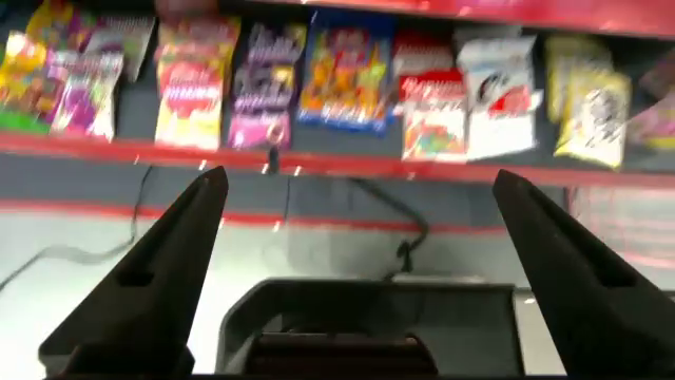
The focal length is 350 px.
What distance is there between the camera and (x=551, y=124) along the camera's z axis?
26.85 inches

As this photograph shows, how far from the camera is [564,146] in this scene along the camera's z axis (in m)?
0.657

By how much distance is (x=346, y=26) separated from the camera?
2.083ft

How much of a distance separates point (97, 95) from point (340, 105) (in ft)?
1.373

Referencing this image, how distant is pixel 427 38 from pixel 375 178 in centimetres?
43.6

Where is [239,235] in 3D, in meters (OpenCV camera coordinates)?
(-0.297, 0.116, 1.057)

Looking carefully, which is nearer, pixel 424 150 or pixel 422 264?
pixel 424 150

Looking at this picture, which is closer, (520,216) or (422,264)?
(520,216)

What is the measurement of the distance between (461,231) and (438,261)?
115 millimetres

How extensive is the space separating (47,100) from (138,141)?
0.186m

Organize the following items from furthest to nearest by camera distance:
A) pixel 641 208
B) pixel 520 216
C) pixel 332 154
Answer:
pixel 641 208 > pixel 332 154 > pixel 520 216

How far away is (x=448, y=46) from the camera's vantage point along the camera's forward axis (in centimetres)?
66.8

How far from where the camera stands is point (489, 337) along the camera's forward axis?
27.1 centimetres

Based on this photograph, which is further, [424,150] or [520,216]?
[424,150]

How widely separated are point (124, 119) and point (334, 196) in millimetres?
562

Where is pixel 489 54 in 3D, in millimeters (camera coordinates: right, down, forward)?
(276, -260, 630)

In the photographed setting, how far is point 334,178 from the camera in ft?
3.340

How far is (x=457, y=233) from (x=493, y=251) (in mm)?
142

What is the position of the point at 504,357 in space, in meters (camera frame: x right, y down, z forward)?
(0.129, 0.124, 0.270)

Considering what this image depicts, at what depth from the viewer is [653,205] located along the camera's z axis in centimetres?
120.7

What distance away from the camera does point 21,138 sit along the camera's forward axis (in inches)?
24.19

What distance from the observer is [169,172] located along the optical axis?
0.964m

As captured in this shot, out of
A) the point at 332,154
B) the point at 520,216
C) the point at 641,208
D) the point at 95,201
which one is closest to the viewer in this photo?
the point at 520,216
